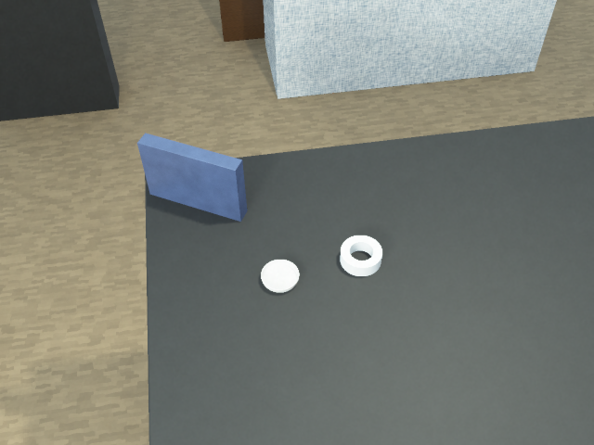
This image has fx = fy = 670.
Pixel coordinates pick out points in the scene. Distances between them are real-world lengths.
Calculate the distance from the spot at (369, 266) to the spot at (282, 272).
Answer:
0.12 m.
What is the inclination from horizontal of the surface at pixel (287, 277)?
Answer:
0 deg.
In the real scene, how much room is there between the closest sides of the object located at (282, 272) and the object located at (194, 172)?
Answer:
0.09 m.
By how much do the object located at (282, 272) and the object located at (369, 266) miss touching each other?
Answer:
0.06 m.
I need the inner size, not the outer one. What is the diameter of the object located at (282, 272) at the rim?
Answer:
0.05 m.
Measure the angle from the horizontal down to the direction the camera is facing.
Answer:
49 deg.
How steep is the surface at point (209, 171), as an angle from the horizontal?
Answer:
90 deg.
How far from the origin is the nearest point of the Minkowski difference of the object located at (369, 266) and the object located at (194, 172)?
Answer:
0.15 m.
